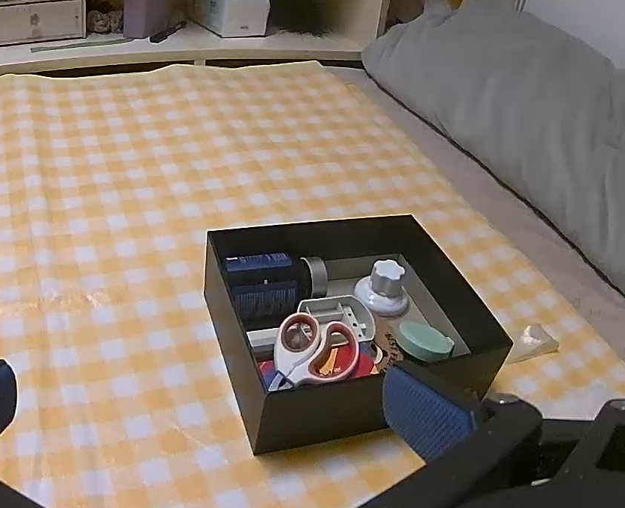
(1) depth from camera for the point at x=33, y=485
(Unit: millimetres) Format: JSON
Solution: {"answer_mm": 297}
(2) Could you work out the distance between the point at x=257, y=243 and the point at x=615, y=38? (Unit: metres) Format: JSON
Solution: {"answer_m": 0.832}
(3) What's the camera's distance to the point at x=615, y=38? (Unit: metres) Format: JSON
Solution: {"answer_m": 0.867}
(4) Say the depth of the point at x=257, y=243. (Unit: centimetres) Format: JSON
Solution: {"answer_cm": 46.6}
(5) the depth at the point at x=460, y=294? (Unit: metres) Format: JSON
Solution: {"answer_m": 0.451}
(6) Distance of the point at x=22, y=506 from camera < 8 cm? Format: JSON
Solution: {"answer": true}
